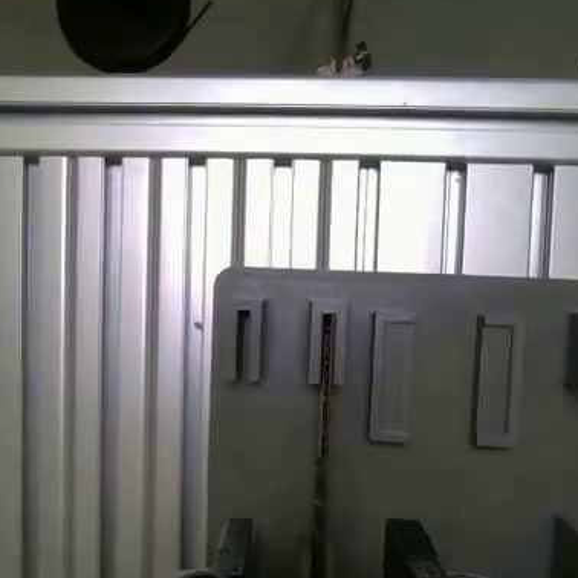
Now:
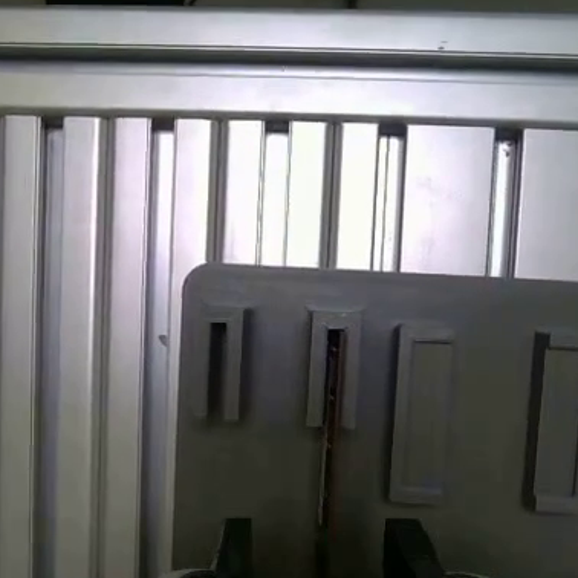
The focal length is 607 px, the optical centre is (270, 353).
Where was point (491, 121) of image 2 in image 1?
[443, 158]
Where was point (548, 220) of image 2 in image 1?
[486, 231]
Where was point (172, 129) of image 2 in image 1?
[203, 165]
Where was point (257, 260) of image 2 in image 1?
[269, 264]
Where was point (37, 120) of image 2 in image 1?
[101, 159]
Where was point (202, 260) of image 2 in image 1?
[228, 264]
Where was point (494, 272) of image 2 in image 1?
[447, 270]
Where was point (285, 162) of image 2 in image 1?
[289, 190]
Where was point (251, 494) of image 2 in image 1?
[267, 439]
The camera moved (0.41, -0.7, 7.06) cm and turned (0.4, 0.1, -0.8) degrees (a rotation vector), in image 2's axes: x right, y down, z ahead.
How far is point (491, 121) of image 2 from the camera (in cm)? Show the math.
Match in image 1: (443, 158)
Lens distortion: small
With the camera's turn undone = (443, 158) rotated by (-0.4, -0.1, 0.8) degrees = (444, 165)
Disparity in x = 444 - 491 = -47 px
Pixels from centre = 444 - 270 = 174 px
Depth = (focal length · move right - pixels from centre · move ahead) / disparity = (607 · 0.41 - 174 · 7.06) / (-47) = (248.87 - 1228.44) / (-47) = -979.57 / (-47) = 20.8 cm
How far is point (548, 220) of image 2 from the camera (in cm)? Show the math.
Match in image 1: (486, 231)
Lens distortion: small
With the camera's turn undone = (486, 231) rotated by (-0.4, -0.1, 0.8) degrees = (486, 238)
Disparity in x = 486 - 548 = -62 px
Pixels from centre = 486 - 270 = 216 px
Depth = (focal length · move right - pixels from centre · move ahead) / disparity = (607 · 0.41 - 216 · 7.06) / (-62) = (248.87 - 1524.96) / (-62) = -1276.09 / (-62) = 20.6 cm
